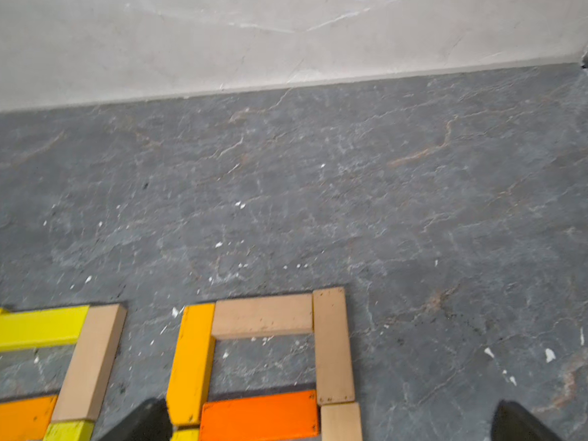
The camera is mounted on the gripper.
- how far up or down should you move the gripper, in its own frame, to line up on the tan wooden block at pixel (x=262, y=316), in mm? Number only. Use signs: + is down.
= 114
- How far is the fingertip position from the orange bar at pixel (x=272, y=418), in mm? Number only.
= 187
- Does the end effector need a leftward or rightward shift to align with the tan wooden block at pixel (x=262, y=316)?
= left
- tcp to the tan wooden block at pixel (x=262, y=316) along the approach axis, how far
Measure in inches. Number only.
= 6.7
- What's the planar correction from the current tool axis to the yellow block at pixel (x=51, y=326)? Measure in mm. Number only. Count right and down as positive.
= (-263, 129)
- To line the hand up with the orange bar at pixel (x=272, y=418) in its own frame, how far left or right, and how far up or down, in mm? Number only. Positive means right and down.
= (-50, 148)
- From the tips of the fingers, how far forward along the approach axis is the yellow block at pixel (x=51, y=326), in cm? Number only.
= 17.2
